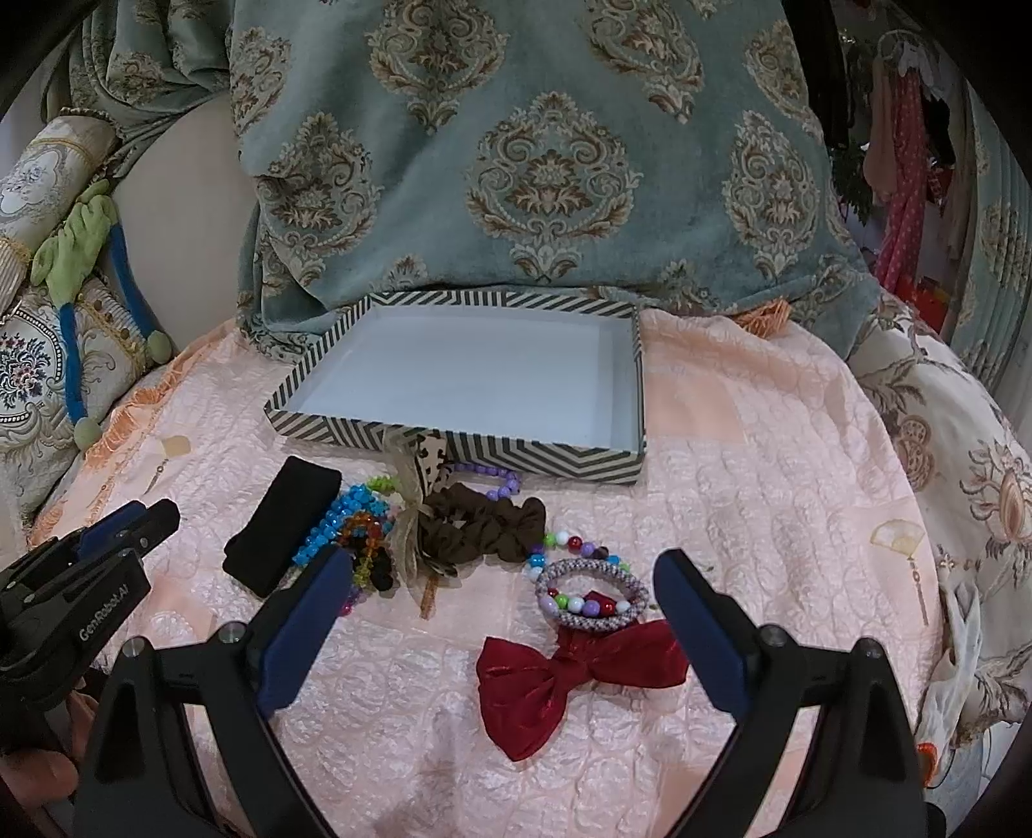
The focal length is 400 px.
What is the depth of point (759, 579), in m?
0.20
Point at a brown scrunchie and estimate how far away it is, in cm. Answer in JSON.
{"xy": [500, 528], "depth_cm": 23.7}
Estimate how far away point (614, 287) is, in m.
0.43
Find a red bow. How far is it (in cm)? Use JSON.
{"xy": [524, 688], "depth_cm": 16.2}
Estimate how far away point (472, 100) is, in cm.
37.0
